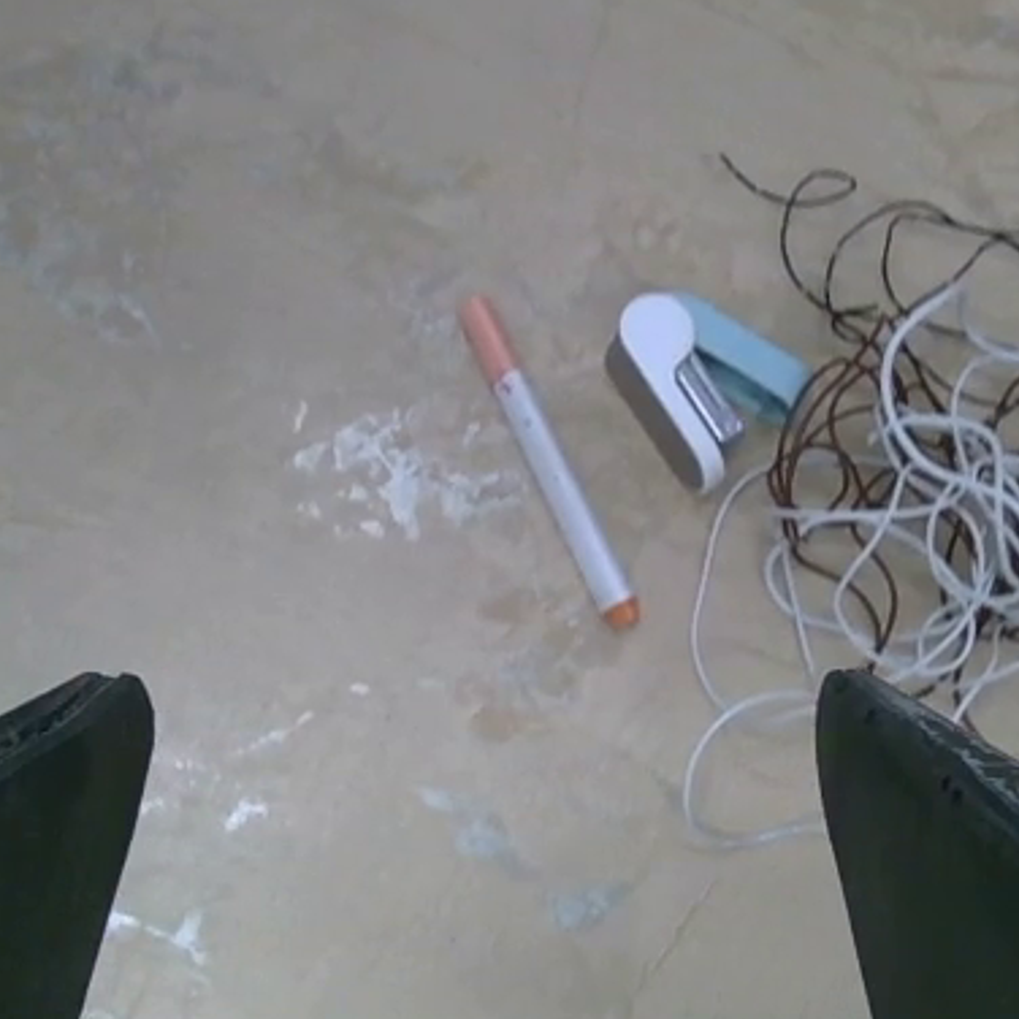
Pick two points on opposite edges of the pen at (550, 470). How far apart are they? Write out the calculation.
Actual span ~ 12.4 cm
Edge pixels: (467, 302), (628, 627)
Span in pixels = sqrt((628 - 467)**2 + (627 - 302)**2) = 363 px
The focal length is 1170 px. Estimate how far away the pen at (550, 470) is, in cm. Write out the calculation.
Depth = focal length * actual span / span in pixels = 1170 * 12.4 / 363 = 40.0 cm
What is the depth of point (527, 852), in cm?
36.6
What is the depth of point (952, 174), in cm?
44.8
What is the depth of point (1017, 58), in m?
0.466
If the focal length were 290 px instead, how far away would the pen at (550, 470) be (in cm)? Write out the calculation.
Depth = focal length * actual span / span in pixels = 290 * 12.4 / 363 = 9.9 cm
